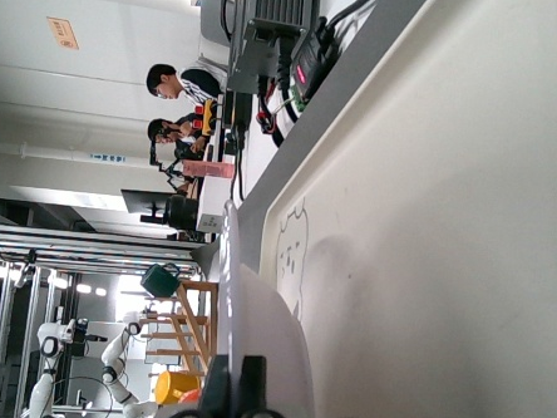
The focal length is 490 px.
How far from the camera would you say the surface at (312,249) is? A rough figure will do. It's 32 cm away.
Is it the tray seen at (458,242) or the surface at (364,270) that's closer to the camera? Pretty sure it's the tray seen at (458,242).
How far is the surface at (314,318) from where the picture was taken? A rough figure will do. It's roughly 30 cm from the lens.
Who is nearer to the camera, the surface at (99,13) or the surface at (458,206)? It looks like the surface at (458,206) is nearer.
